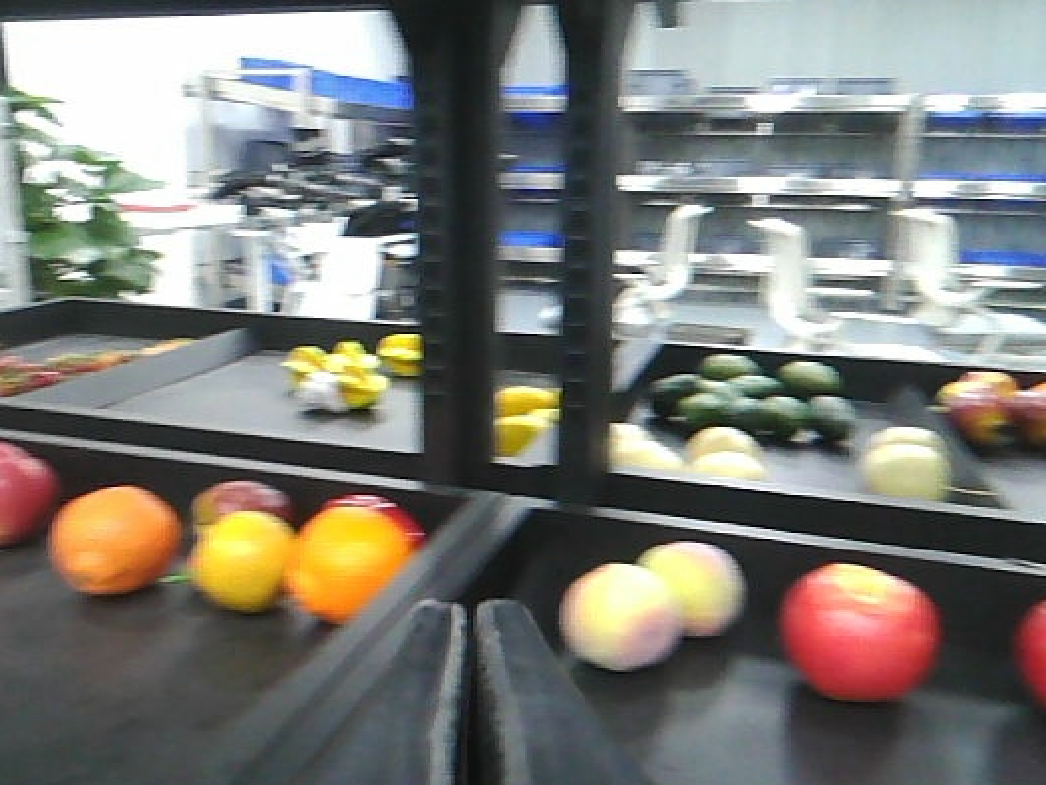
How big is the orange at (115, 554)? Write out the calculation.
True span ~ 9.0 cm
Edge pixels: (115, 485), (115, 593)
Span in the image = 593 - 485 = 108 px
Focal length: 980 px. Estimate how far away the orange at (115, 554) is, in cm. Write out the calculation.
Distance from the camera = focal length * true span / span in the image = 980 * 9.0 / 108 = 81.7 cm
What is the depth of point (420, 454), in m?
0.925
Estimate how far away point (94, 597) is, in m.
0.833
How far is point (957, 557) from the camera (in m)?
0.766
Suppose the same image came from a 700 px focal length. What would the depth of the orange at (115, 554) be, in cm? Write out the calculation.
Distance from the camera = focal length * true span / span in the image = 700 * 9.0 / 108 = 58.3 cm
